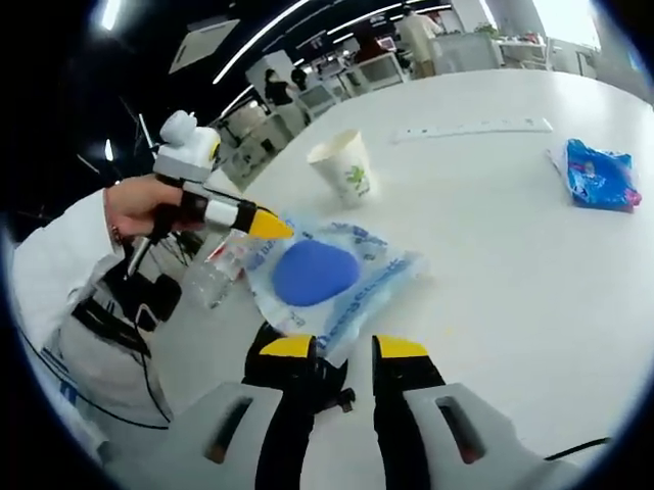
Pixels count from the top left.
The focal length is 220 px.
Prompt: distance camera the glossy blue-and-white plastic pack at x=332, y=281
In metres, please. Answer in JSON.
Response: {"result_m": 0.18}

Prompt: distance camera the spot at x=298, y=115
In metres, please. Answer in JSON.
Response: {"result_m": 3.02}

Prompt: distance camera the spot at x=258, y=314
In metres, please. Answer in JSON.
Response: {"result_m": 0.23}

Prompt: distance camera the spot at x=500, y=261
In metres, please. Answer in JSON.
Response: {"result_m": 0.14}

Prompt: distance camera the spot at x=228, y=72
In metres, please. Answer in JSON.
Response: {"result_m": 3.76}

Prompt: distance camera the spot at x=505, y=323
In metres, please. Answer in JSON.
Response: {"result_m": 0.11}

